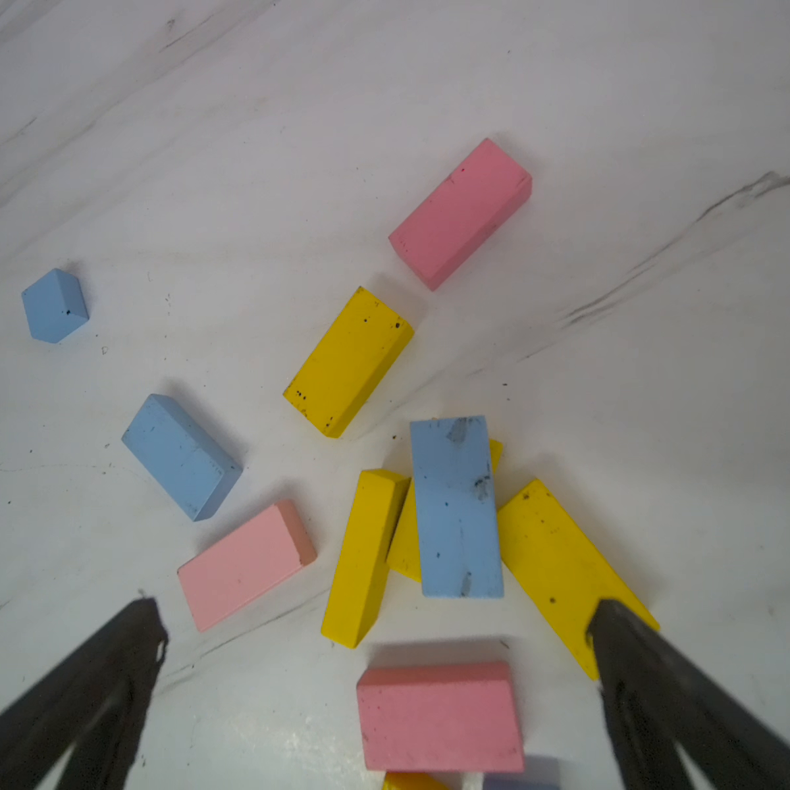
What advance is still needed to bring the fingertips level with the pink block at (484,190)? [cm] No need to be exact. 15 cm
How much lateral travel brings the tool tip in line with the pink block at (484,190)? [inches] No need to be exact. 2 in to the right
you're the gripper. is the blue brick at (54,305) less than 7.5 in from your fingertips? no
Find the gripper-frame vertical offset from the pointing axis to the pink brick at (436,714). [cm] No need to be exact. 9 cm down
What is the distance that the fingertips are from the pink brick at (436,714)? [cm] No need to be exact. 10 cm
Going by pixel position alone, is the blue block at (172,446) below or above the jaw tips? above
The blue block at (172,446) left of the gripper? yes
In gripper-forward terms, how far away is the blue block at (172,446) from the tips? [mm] 120 mm
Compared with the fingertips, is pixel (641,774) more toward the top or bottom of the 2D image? bottom
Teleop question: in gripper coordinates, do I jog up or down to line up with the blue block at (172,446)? down
